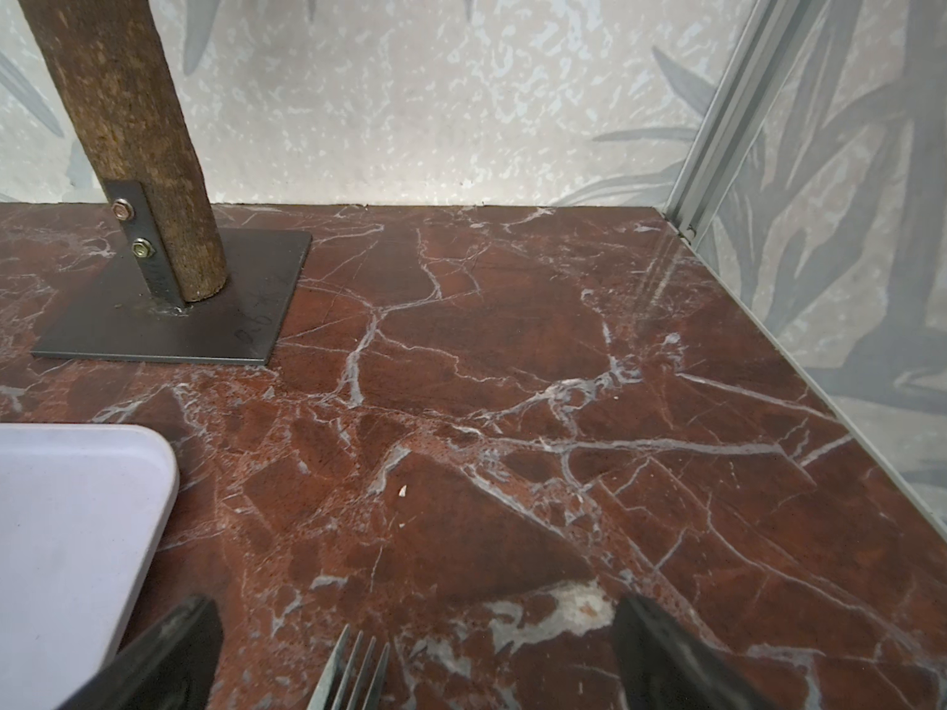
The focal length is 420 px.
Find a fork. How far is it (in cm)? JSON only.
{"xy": [331, 691], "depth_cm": 14.6}
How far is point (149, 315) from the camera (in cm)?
27.7
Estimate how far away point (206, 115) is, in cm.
38.4
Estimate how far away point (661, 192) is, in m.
0.443
